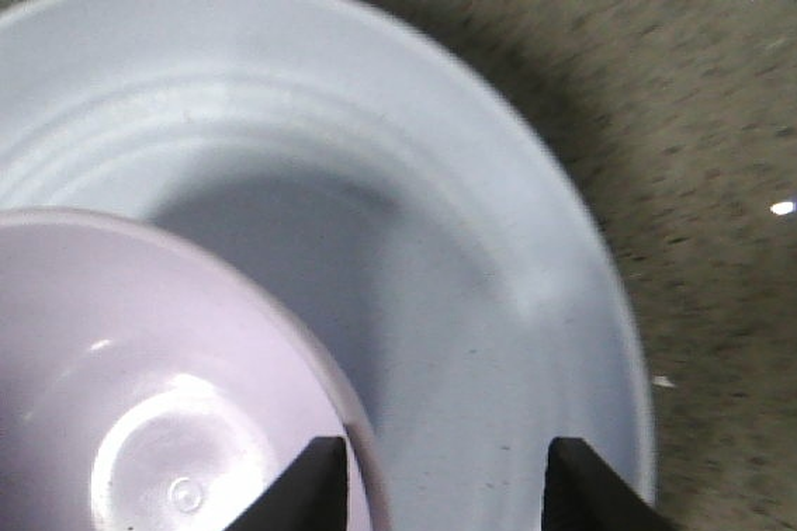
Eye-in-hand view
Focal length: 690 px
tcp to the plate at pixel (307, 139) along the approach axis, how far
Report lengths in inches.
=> I'd say 3.0 inches.
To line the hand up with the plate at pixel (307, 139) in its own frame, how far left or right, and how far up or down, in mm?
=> The gripper should go 36 millimetres to the left and 50 millimetres up.
